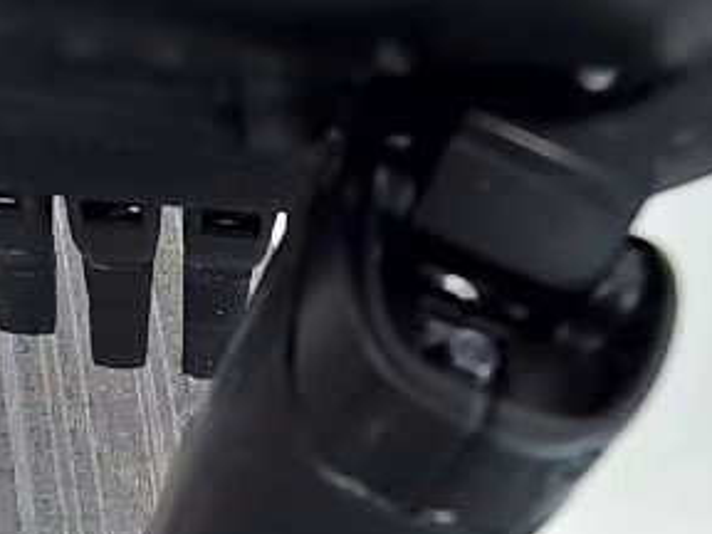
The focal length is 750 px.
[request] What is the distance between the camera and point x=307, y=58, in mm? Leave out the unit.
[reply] 54
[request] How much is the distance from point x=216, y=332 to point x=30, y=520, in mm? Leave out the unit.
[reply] 527
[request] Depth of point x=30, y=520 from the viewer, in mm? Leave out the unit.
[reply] 566
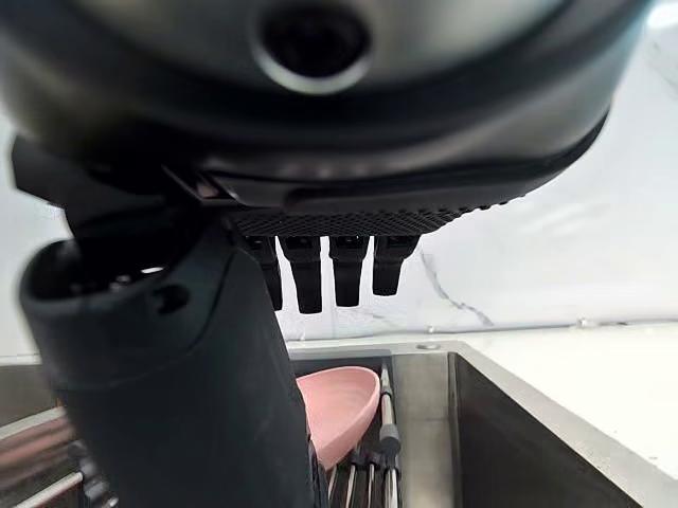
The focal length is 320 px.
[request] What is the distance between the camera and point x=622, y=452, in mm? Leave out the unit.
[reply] 122
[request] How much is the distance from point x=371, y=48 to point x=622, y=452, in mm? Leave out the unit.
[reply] 166
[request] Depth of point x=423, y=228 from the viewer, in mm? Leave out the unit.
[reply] 85
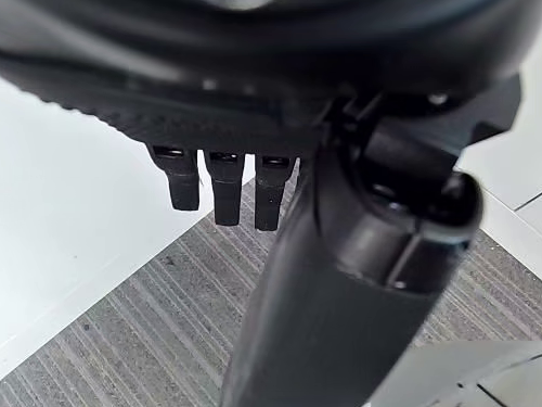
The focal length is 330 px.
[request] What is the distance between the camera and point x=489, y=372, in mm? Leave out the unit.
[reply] 122
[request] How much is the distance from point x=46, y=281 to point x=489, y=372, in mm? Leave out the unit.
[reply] 576
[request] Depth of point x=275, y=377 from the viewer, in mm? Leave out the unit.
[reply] 78
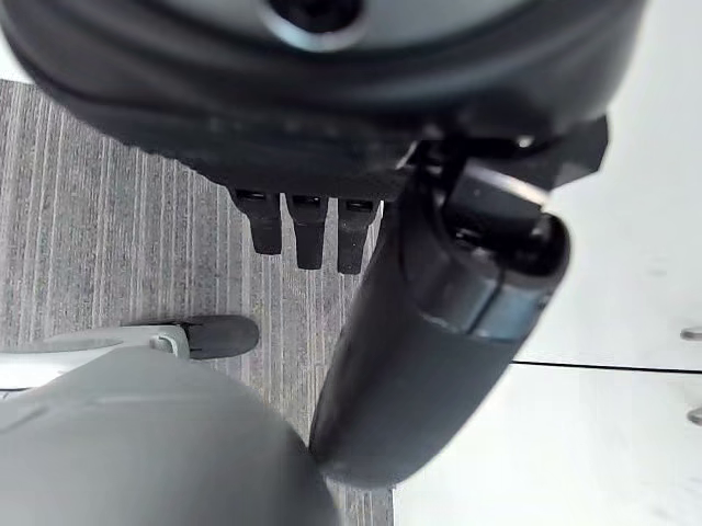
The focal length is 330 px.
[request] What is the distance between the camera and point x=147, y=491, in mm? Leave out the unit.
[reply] 91
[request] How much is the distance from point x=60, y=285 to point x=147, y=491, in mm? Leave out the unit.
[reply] 548
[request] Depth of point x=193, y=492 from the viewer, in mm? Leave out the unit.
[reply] 94
